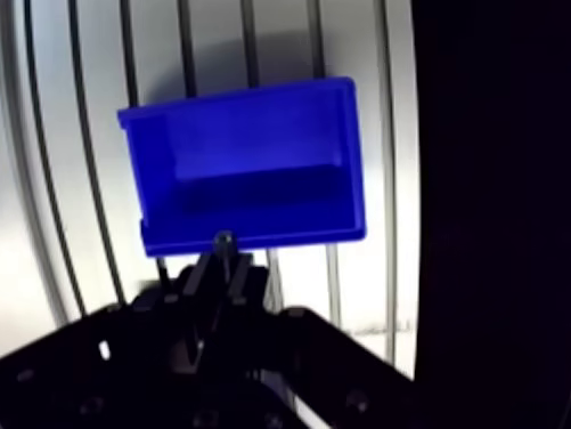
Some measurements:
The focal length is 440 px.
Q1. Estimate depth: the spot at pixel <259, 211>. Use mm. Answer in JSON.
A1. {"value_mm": 319}

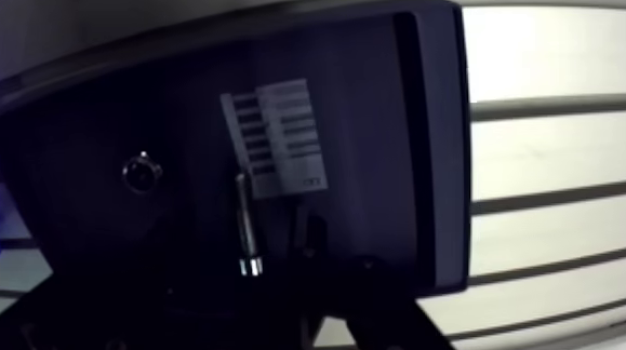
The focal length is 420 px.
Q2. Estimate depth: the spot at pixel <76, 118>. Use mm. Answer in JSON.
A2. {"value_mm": 169}

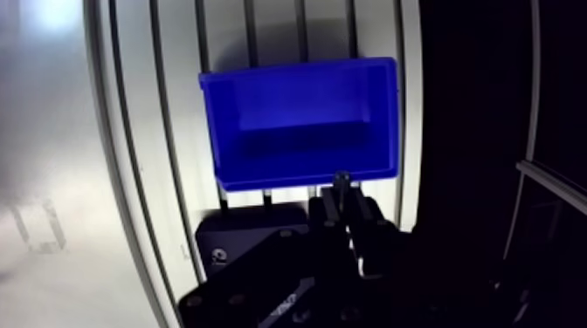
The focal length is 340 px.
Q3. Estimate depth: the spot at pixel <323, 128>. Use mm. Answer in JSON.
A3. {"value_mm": 339}

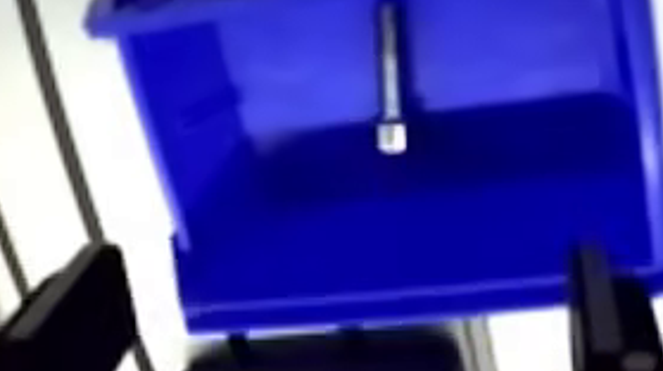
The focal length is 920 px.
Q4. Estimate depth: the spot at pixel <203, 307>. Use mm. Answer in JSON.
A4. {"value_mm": 284}

